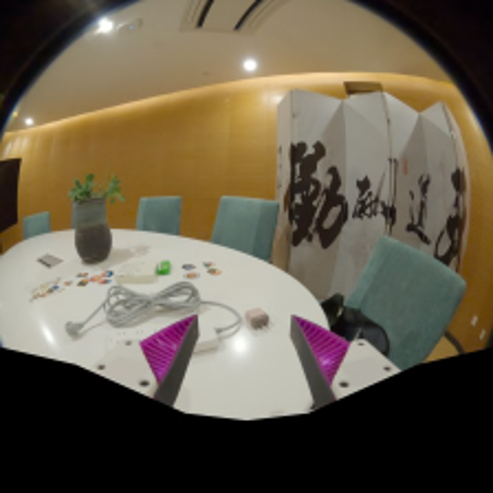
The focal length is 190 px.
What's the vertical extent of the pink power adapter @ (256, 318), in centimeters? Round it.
3

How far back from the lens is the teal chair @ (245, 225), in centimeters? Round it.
129

